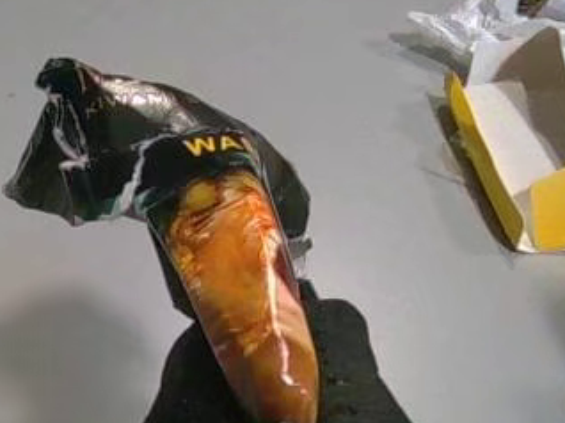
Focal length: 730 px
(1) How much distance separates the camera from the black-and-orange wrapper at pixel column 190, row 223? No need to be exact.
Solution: The depth of the black-and-orange wrapper at pixel column 190, row 223 is 7 centimeters.
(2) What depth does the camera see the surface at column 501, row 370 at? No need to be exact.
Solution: The surface at column 501, row 370 sits 22 centimeters from the camera.
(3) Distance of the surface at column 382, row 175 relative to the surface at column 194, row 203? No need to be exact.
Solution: The distance separating the surface at column 194, row 203 and the surface at column 382, row 175 is roughly 23 centimeters.
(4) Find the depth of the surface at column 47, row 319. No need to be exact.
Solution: The distance from the camera to the surface at column 47, row 319 is 21 centimeters.
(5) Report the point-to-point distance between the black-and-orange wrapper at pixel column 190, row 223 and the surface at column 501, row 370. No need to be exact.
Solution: Measured point to point, the black-and-orange wrapper at pixel column 190, row 223 and the surface at column 501, row 370 are 17 centimeters apart.
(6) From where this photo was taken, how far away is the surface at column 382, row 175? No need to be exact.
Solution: The estimated depth of the surface at column 382, row 175 from the camera is 29 centimeters.
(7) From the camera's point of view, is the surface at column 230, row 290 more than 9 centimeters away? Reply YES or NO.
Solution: NO.
